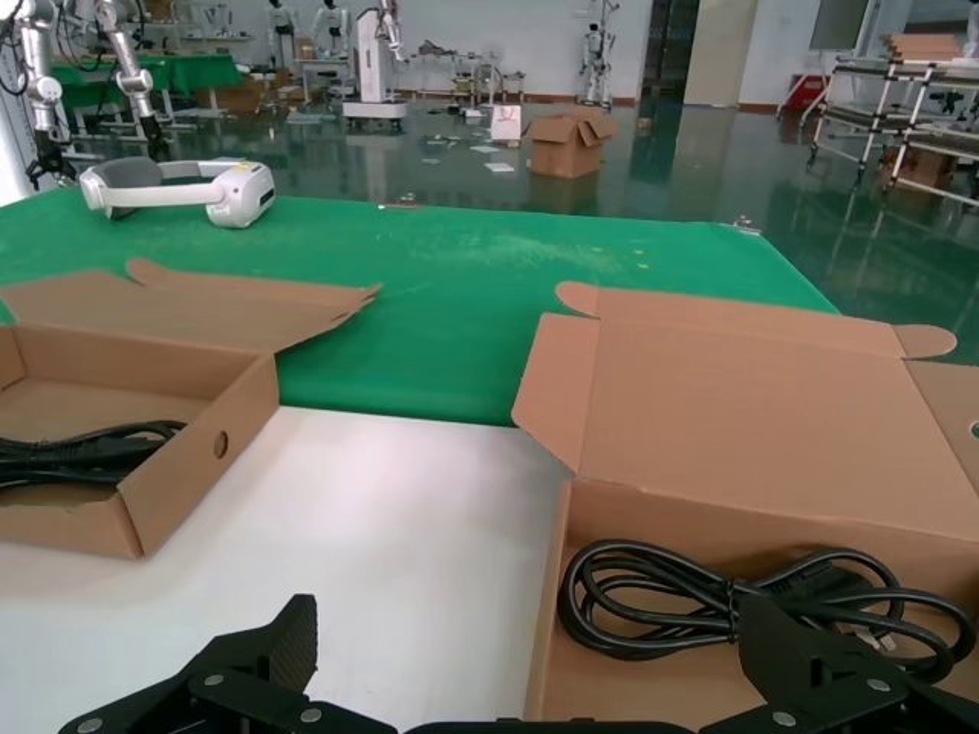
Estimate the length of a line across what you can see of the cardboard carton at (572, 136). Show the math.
Actual size: about 37.9 cm
Endpoints: (572, 109), (572, 176)
Apparent size = 176 - 109 = 67 px
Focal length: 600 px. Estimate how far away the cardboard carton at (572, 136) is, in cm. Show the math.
Depth = focal length * actual size / apparent size = 600 * 37.9 / 67 = 339.4 cm
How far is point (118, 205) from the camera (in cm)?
79.5
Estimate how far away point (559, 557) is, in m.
0.307
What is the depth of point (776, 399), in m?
0.400
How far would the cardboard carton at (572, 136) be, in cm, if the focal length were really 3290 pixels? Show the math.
Depth = focal length * actual size / apparent size = 3290 * 37.9 / 67 = 1861.1 cm
